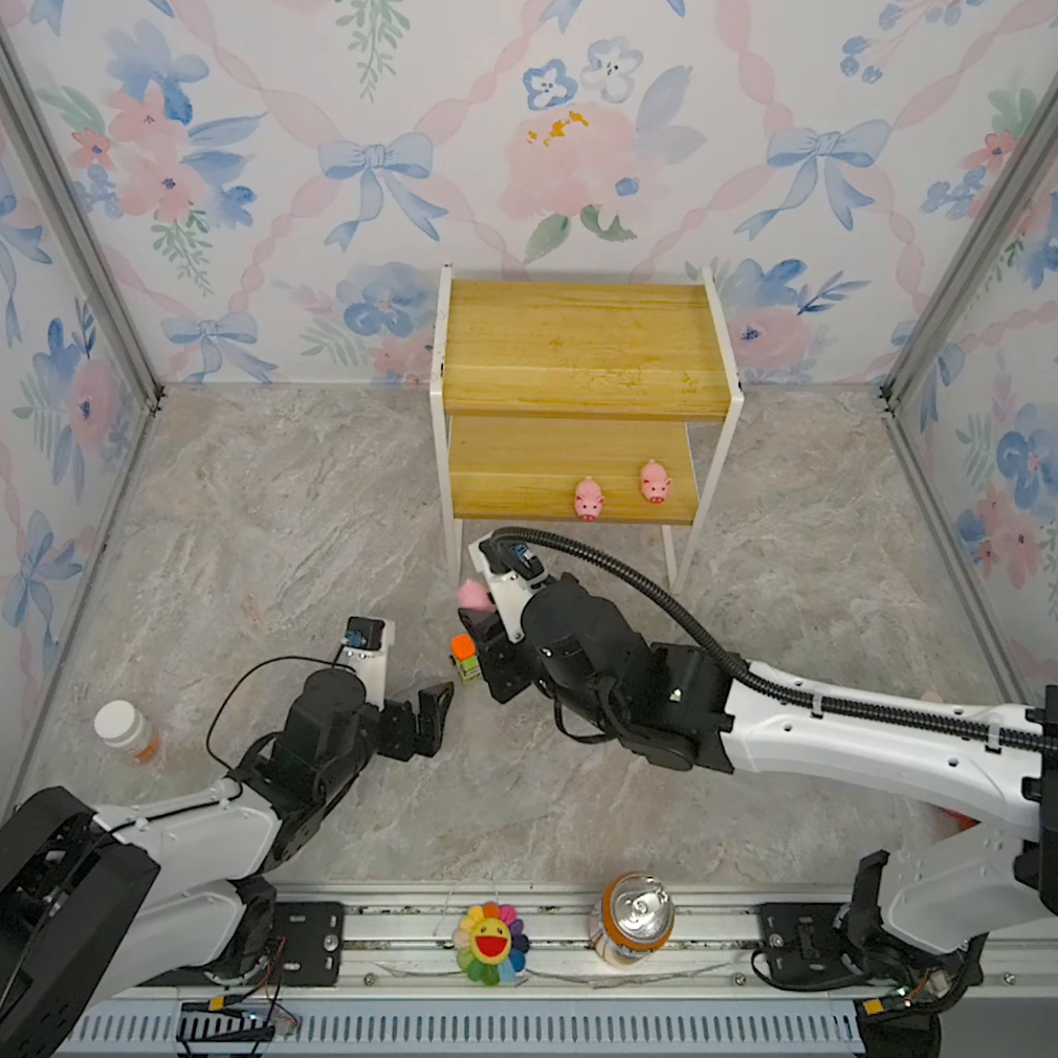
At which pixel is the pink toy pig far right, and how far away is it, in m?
(656, 479), 0.883 m
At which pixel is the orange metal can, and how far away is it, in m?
(634, 913), 0.676 m
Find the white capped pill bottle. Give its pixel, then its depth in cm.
(120, 723), 81.9 cm
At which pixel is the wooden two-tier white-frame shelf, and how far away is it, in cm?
(561, 401), 75.9 cm
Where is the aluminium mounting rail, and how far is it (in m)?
(428, 970), 0.747 m
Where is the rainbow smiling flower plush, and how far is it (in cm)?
(492, 942), 75.3 cm
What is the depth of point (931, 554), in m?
1.05
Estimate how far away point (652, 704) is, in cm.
56.4
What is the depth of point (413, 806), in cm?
84.4
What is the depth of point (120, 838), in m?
0.48
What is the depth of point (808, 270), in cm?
109.9
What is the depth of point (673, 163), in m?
0.98
